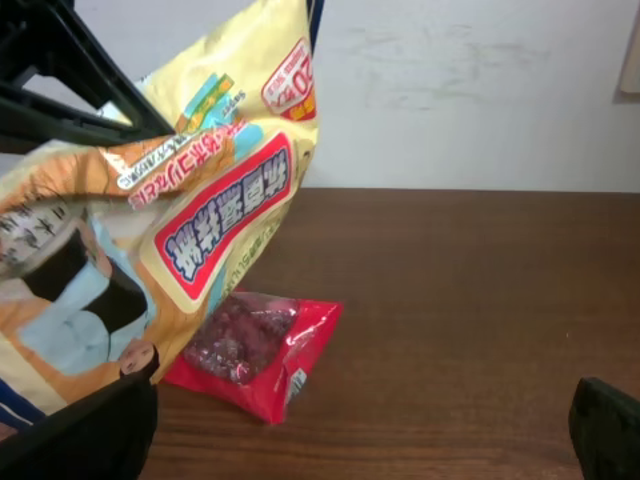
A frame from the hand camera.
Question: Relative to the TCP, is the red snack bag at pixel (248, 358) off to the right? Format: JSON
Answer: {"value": false}

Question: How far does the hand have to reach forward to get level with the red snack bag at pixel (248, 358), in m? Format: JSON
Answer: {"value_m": 0.155}

